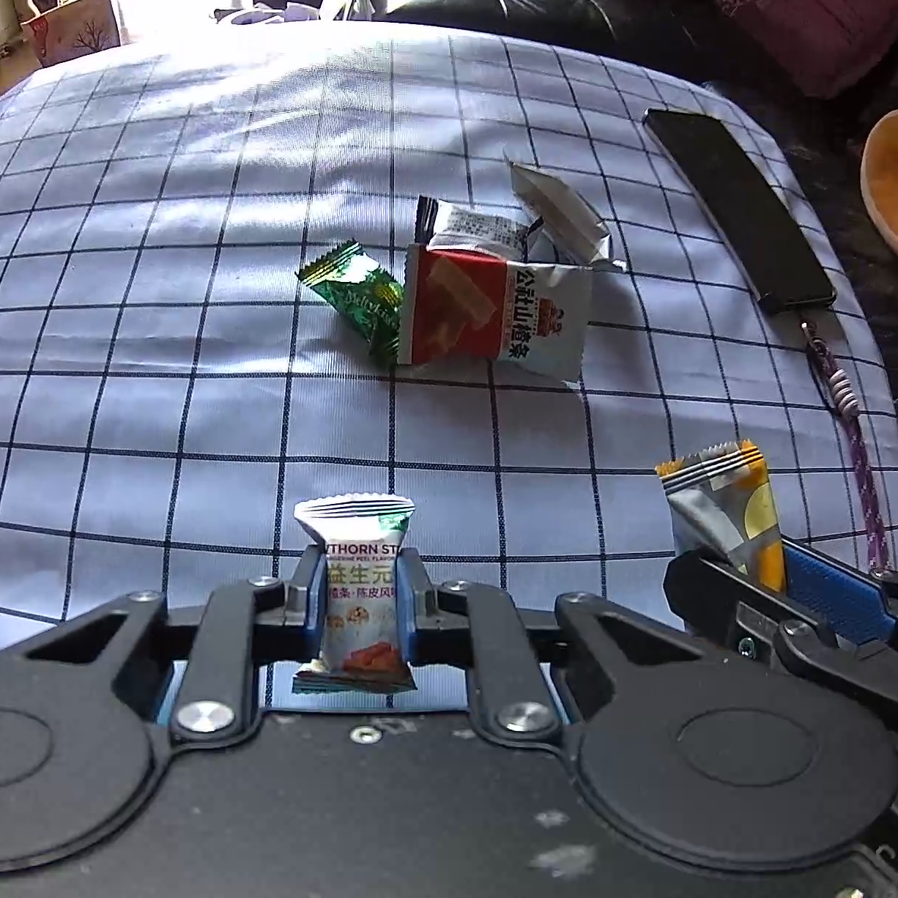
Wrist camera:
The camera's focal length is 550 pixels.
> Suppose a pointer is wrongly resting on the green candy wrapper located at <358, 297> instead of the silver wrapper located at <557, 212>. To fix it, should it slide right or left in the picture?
right
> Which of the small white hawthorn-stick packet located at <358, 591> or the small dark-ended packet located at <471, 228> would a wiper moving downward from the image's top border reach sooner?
the small dark-ended packet
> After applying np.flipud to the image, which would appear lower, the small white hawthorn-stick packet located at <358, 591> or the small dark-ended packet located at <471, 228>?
the small dark-ended packet
